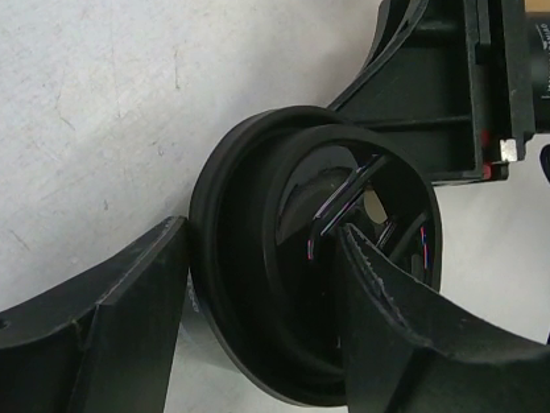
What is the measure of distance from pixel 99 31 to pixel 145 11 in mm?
28

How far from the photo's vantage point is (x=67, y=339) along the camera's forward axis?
2.74 inches

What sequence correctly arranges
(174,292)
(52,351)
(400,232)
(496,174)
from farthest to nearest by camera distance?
1. (496,174)
2. (400,232)
3. (174,292)
4. (52,351)

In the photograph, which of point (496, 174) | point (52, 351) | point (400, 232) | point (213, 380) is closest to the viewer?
point (52, 351)

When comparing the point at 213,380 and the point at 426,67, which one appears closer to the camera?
the point at 426,67

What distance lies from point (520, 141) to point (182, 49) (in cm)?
16.1

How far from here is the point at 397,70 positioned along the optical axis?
0.20 m

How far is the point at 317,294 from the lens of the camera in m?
0.14

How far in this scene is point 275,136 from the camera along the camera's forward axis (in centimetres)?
15.1

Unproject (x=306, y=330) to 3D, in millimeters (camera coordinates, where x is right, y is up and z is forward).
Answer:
(8, -31, 134)

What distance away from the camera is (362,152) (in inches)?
6.21

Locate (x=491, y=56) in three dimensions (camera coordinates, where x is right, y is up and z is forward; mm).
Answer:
(85, 59, 199)

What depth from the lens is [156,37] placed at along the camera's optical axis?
0.25 metres

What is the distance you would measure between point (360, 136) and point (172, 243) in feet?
0.21

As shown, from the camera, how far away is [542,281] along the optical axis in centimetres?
37.8

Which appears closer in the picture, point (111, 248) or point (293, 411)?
point (111, 248)

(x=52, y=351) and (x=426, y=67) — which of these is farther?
(x=426, y=67)

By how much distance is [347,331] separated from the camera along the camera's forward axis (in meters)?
0.11

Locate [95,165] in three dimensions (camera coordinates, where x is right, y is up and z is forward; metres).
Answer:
(-0.076, 0.017, 0.219)

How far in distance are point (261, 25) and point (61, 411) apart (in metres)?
0.25

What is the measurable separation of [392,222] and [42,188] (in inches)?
5.38

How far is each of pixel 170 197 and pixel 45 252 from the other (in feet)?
0.19

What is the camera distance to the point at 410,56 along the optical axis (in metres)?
0.20
